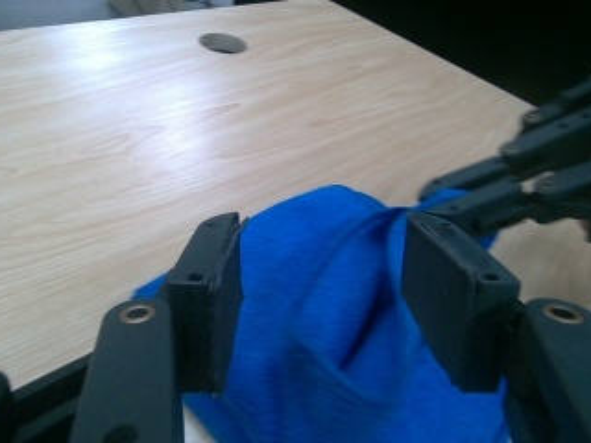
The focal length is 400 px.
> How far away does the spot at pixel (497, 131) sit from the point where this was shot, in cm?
Approximately 40.1 centimeters.
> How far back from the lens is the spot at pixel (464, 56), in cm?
Approximately 77.7 centimeters.
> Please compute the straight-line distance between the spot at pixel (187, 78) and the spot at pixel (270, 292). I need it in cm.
Approximately 24.0 centimeters.
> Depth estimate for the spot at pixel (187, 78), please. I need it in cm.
Approximately 34.8 centimeters.
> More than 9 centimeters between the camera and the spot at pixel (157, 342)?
No.
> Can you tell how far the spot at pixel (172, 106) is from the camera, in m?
Approximately 0.313 meters.
